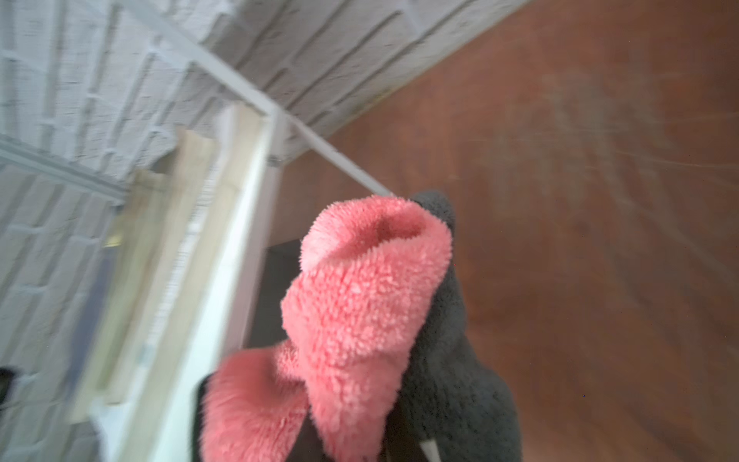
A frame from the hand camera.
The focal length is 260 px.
**Question:** Quick one: depth of the surface at (x=63, y=215)?
Options: 624 mm | 919 mm | 424 mm
**Answer:** 624 mm

**Question:** Less than 100 mm from the camera: is that where the surface at (x=543, y=176) is?
Options: No | Yes
**Answer:** No

**Question:** How far is the surface at (x=172, y=243) from the surface at (x=87, y=279)?
Options: 736 mm | 522 mm
**Answer:** 736 mm

**Question:** Measured from the camera, is the surface at (x=322, y=47) farther than the surface at (x=225, y=426)?
Options: No | Yes
**Answer:** Yes

